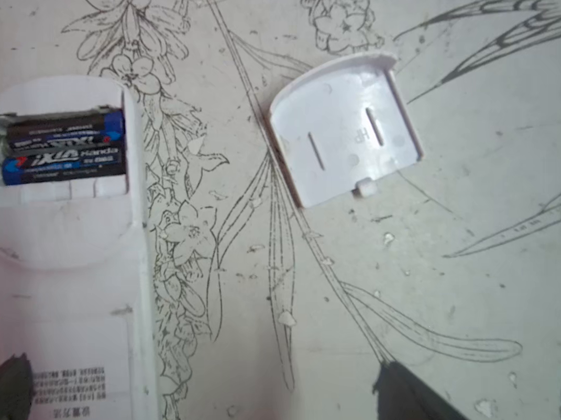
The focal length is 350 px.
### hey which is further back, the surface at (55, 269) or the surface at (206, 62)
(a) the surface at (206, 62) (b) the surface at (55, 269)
a

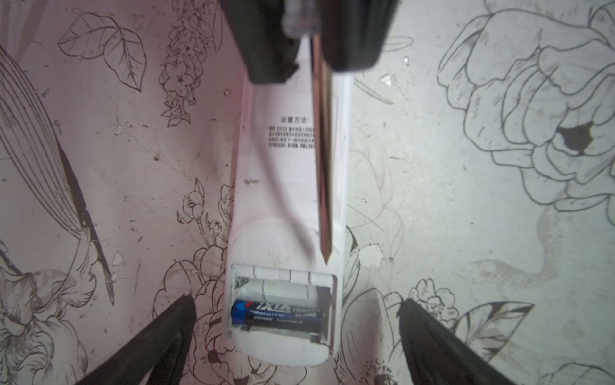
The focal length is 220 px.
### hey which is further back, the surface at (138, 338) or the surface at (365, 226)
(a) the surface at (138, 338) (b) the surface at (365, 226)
b

